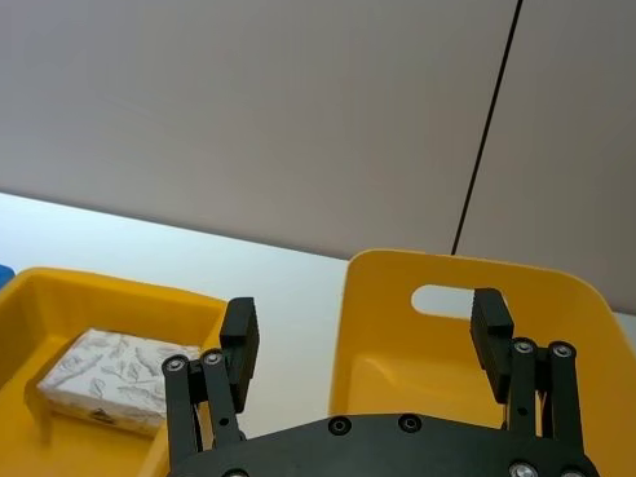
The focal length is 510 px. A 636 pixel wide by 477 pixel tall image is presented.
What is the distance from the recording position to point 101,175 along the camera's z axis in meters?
0.607

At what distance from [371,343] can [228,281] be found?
17.2 centimetres

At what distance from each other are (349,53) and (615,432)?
376 millimetres

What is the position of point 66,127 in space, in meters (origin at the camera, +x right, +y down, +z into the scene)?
(-0.282, -0.125, 0.580)

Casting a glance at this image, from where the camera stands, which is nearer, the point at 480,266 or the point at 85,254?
the point at 480,266

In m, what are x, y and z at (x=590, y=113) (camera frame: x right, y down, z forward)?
(0.250, -0.115, 0.451)

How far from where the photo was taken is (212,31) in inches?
19.09

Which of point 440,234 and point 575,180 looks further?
point 440,234

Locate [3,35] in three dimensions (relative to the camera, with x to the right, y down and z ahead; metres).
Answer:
(-0.323, -0.209, 0.533)

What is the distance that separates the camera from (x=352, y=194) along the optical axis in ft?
1.816

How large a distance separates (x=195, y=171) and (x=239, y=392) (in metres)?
0.458

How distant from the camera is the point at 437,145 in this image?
1.644 ft

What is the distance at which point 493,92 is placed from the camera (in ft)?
1.509

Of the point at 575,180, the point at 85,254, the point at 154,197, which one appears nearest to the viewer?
the point at 575,180

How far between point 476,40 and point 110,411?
16.46 inches

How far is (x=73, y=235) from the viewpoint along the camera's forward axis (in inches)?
22.49

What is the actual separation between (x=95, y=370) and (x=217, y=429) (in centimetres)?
28.4

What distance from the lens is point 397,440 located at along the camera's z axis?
0.112m

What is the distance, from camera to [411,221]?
556 mm

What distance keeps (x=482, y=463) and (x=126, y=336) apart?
0.358 metres

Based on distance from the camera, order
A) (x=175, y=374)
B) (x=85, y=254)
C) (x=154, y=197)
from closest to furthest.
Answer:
(x=175, y=374), (x=85, y=254), (x=154, y=197)

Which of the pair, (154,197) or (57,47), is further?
(154,197)

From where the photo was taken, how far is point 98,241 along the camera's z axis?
0.567 metres
